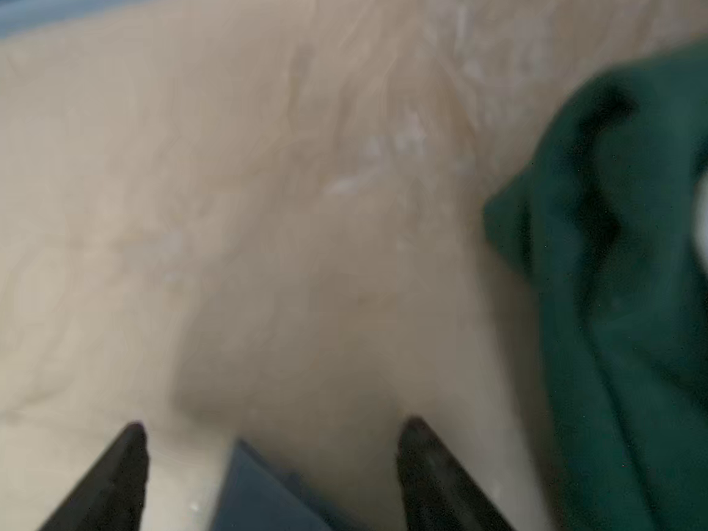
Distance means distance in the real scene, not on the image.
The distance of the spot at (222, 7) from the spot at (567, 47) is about 0.09 m.
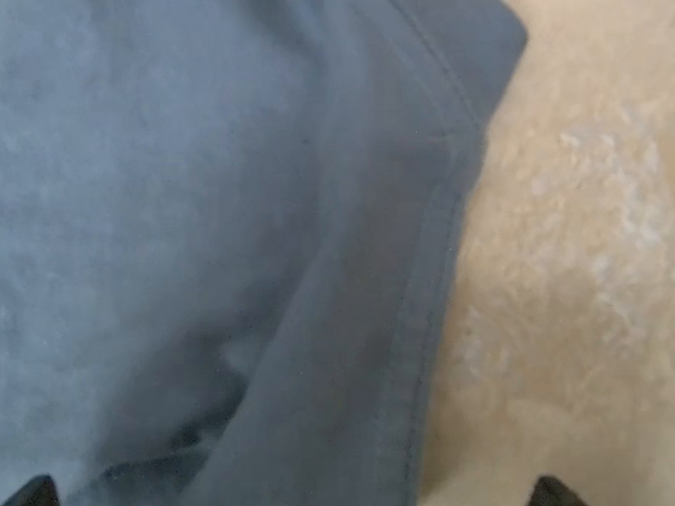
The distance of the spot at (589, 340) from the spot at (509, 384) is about 0.02 m.
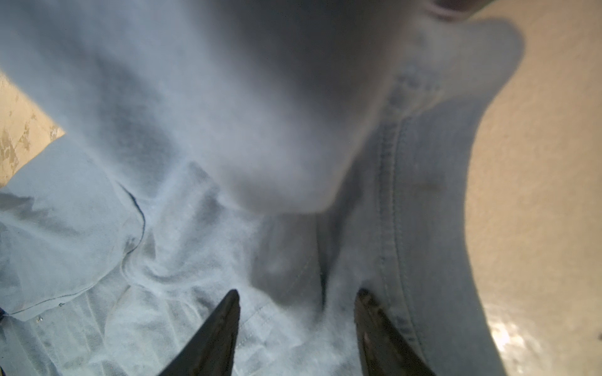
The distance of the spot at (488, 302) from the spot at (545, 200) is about 0.04 m.
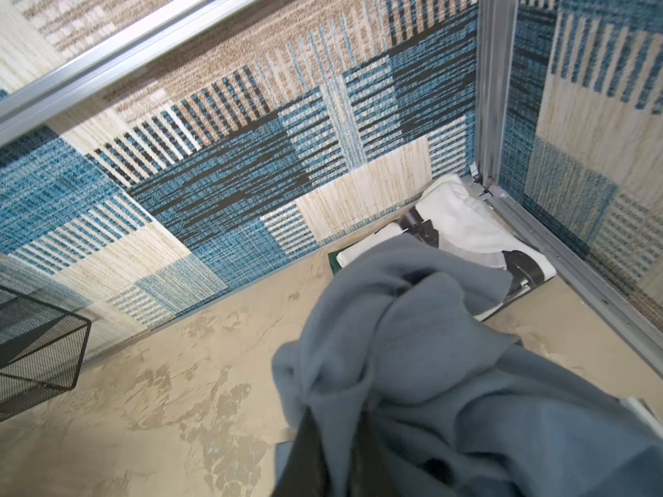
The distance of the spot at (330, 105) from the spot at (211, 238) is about 0.30 m.
